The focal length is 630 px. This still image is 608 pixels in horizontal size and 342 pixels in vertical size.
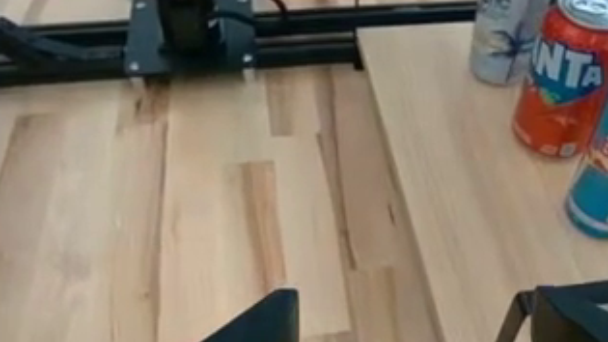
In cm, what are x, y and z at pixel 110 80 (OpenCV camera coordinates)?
(-18.8, -8.9, 64.2)

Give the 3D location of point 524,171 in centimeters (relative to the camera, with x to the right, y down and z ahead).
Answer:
(17.4, 0.0, 48.0)

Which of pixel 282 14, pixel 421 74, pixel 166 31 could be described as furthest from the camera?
pixel 282 14

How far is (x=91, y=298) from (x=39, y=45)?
274mm

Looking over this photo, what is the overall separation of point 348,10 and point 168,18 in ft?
0.646

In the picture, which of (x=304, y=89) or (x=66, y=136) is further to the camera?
(x=304, y=89)

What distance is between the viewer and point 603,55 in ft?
1.353

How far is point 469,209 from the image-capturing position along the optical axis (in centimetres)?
45.6

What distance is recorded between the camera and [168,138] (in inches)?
22.93

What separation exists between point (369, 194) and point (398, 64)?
13.1cm

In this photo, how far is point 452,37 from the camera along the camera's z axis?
0.605m

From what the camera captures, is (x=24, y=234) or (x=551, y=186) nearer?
(x=551, y=186)

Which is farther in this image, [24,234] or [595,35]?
[24,234]

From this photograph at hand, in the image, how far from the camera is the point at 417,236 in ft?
1.446

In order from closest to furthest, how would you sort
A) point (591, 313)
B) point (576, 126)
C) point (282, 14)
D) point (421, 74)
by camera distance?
point (591, 313) < point (576, 126) < point (421, 74) < point (282, 14)

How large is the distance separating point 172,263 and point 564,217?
0.298 meters

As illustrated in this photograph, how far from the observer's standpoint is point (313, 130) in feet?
1.925

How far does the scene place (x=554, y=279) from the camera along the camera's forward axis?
16.18 inches

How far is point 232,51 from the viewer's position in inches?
24.80

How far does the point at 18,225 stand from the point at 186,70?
20.6cm

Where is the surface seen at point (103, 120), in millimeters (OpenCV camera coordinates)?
(-183, -46, 601)

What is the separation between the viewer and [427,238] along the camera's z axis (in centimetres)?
43.9

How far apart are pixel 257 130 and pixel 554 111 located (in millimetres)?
265
